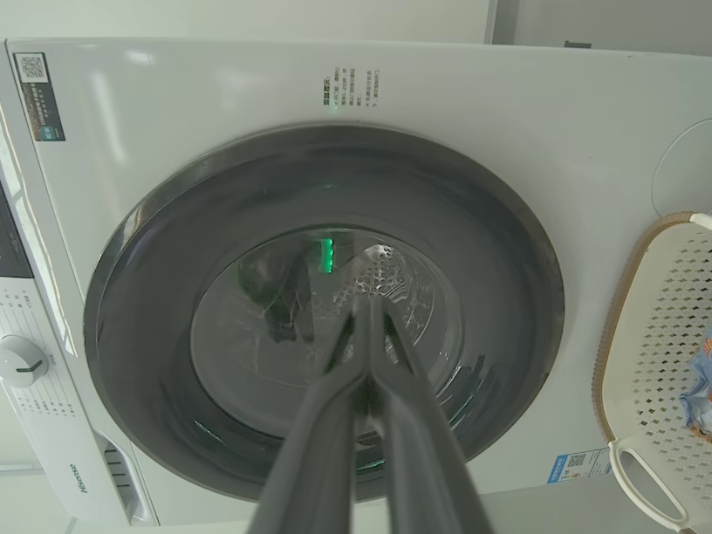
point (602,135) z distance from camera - 38 centimeters
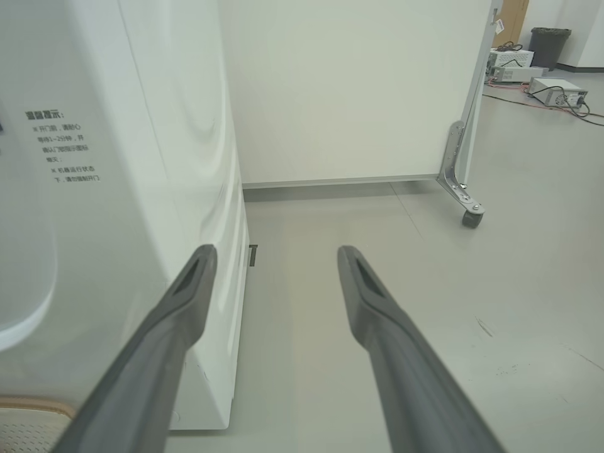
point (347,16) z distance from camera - 65 centimeters
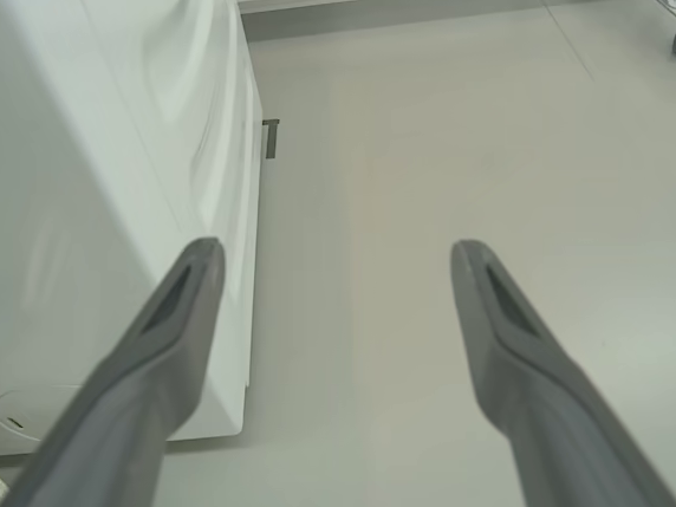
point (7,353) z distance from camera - 33 centimeters
